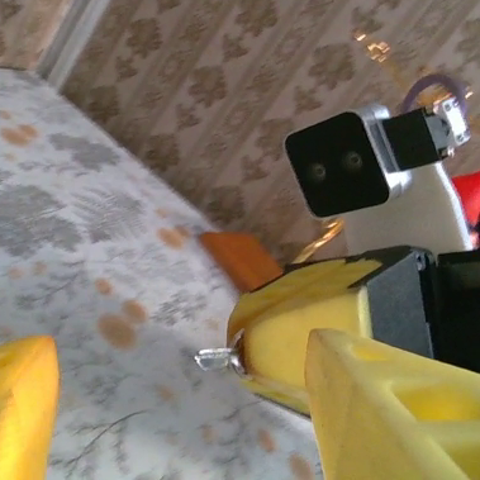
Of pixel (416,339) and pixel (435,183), pixel (416,339) is lower.
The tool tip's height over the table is 227 millimetres.
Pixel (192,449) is 0 millimetres above the table.
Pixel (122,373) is 0 millimetres above the table.
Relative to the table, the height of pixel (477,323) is 244 millimetres.
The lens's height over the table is 284 millimetres.
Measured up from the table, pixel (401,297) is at 240 millimetres.
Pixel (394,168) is 268 millimetres above the table.
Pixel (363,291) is 239 millimetres above the table.
